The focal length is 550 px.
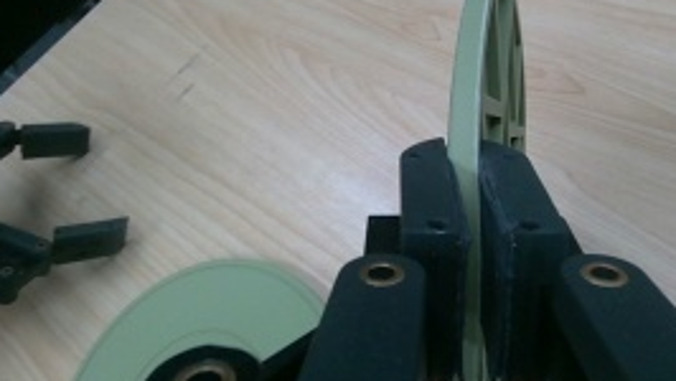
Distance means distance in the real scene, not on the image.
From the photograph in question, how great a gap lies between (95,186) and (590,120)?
0.32 metres

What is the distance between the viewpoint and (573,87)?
29.2 cm

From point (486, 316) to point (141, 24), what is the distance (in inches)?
17.76

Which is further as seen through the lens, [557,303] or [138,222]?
[138,222]

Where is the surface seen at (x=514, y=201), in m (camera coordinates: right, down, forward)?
(0.027, 0.002, 0.082)

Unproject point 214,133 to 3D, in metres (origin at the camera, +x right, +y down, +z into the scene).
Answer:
(-0.080, -0.038, 0.377)

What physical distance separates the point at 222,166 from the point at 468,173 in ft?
0.92

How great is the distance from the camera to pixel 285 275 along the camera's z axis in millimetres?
297

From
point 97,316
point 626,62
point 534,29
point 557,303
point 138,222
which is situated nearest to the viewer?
point 557,303

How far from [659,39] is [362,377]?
0.31 metres

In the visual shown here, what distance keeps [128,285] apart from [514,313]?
0.31m

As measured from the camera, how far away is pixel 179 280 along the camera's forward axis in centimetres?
32.1

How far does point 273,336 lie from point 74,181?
20.7cm

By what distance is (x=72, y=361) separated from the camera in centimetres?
33.4

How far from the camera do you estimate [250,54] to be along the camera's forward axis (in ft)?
1.31

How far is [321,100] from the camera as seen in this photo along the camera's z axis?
356 mm

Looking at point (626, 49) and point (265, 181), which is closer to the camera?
point (626, 49)

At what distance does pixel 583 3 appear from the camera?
31.4 centimetres

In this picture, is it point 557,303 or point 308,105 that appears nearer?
point 557,303

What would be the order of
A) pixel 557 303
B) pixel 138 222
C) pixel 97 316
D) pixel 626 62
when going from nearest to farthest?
pixel 557 303, pixel 626 62, pixel 97 316, pixel 138 222

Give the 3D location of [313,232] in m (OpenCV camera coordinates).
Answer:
(-0.012, 0.023, 0.312)

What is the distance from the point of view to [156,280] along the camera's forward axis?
1.111 feet

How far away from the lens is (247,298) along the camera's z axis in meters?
0.30
